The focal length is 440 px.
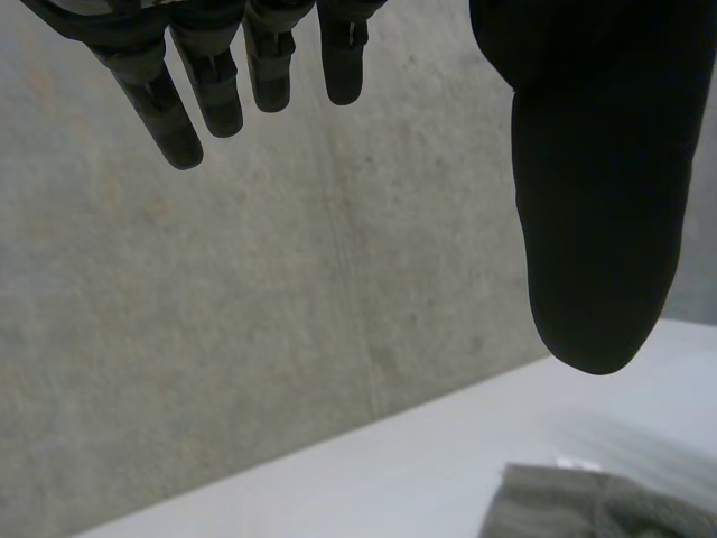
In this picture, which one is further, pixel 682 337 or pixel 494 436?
pixel 682 337

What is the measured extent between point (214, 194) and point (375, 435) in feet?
1.456

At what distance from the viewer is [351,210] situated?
0.705 metres

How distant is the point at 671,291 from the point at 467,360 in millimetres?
536

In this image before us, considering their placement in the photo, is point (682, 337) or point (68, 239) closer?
point (68, 239)

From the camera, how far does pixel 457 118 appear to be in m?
0.760

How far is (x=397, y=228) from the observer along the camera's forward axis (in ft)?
2.406

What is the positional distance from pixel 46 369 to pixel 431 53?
2.451 feet

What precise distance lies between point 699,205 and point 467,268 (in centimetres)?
61.7

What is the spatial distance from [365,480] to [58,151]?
592 millimetres

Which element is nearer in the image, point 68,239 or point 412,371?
point 68,239

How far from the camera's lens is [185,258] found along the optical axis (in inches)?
24.56

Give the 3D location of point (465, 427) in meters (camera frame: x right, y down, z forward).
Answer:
(0.163, 0.238, 0.674)

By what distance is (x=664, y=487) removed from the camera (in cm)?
48.5

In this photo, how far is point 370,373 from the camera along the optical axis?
732mm

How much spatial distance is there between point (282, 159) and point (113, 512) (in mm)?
558

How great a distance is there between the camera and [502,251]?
0.808 m

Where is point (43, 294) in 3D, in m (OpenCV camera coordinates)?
(-0.412, 0.028, 0.567)

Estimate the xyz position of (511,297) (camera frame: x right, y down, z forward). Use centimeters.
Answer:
(28.4, 4.6, 82.1)

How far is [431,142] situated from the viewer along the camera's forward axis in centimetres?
74.6

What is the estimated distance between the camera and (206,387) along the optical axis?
2.113ft
